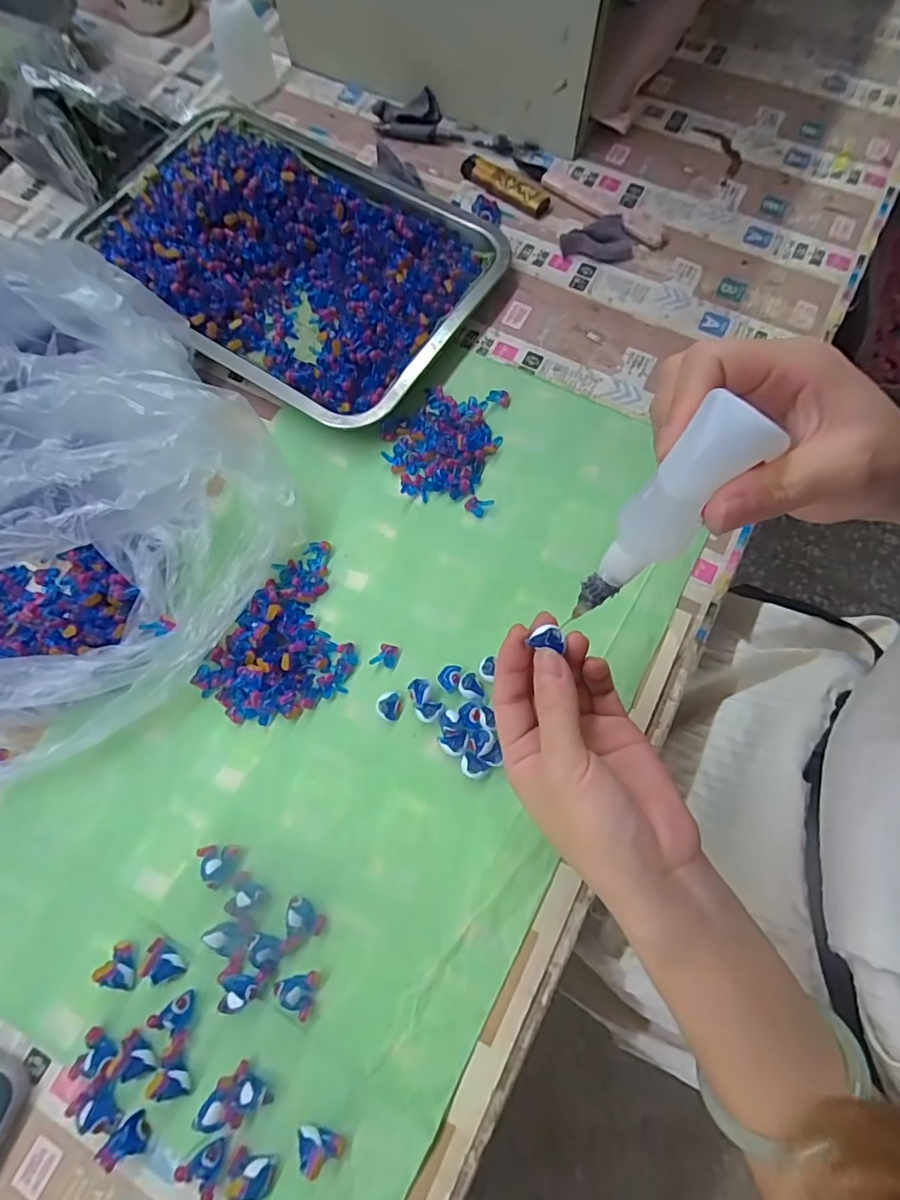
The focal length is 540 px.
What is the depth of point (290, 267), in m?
0.400
